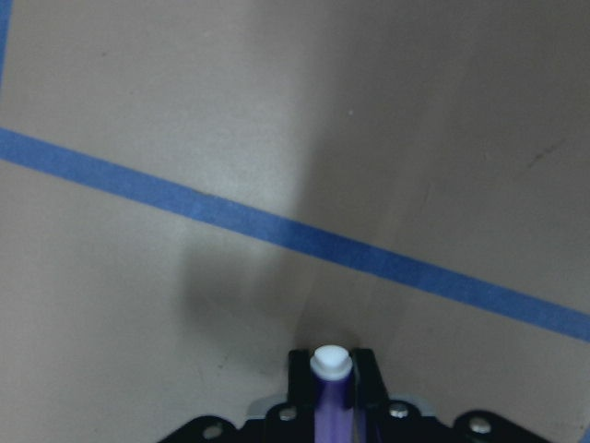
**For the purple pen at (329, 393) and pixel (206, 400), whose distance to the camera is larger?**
pixel (206, 400)

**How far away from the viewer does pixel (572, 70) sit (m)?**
0.130 m

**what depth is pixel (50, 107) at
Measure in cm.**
13.3 cm

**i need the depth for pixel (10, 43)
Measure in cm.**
12.8 cm

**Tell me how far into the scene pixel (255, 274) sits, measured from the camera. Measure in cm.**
14.8 cm

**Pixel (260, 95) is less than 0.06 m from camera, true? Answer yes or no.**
no

